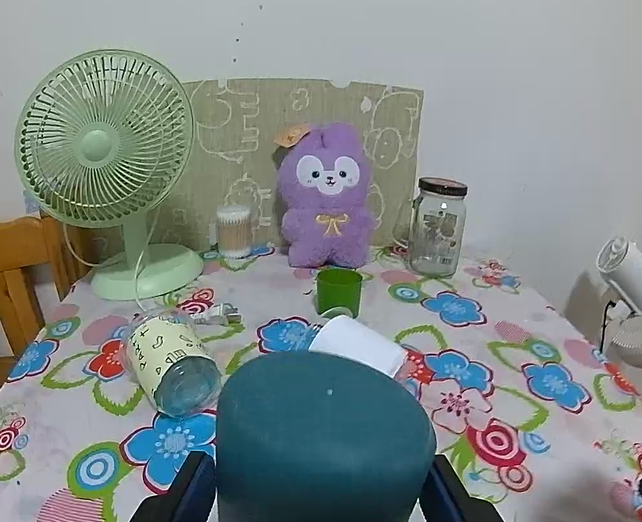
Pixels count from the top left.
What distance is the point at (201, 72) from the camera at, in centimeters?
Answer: 56 centimeters
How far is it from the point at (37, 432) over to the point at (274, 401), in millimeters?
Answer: 302 millimeters
